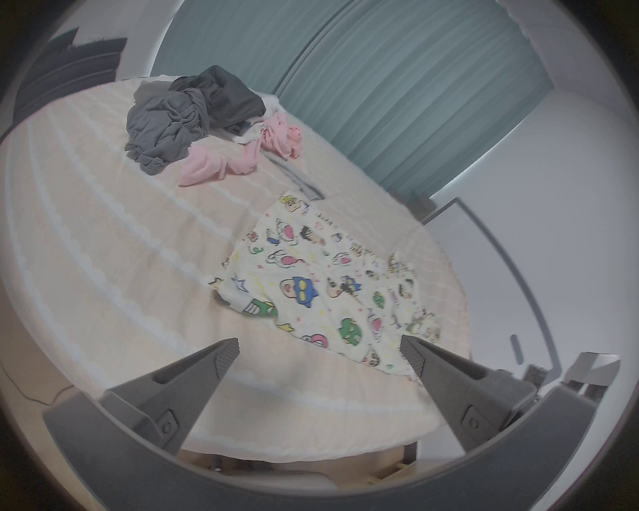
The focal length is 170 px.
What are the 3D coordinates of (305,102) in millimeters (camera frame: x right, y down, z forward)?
(-109, -1241, 1108)

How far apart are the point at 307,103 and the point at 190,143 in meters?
1.333

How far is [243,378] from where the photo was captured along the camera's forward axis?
0.154 meters

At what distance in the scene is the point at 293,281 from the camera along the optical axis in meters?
0.222

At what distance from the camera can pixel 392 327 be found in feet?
1.058

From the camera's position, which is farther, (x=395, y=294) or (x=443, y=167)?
(x=443, y=167)

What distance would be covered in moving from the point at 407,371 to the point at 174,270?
435 mm

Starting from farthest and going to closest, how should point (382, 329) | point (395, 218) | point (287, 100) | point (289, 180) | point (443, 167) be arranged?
point (443, 167) → point (287, 100) → point (395, 218) → point (289, 180) → point (382, 329)

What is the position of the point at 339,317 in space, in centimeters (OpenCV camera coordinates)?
(3.4, 10.0, 27.0)

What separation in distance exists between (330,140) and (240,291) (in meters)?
1.551

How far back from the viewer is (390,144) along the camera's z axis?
126.9cm

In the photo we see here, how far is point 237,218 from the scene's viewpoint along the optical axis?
0.265m

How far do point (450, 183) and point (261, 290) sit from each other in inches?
79.00

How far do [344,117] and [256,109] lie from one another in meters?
1.169

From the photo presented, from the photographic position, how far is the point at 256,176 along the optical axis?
1.177 ft

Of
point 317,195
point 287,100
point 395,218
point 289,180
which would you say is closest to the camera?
point 289,180

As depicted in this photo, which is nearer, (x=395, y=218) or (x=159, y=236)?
(x=159, y=236)

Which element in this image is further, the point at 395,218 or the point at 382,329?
the point at 395,218

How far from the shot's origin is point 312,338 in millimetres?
222

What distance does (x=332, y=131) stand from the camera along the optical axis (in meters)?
1.258

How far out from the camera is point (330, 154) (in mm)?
915

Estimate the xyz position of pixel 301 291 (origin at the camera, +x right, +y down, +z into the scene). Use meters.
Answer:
(-0.023, 0.047, 0.225)

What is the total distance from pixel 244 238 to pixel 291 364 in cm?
19.3
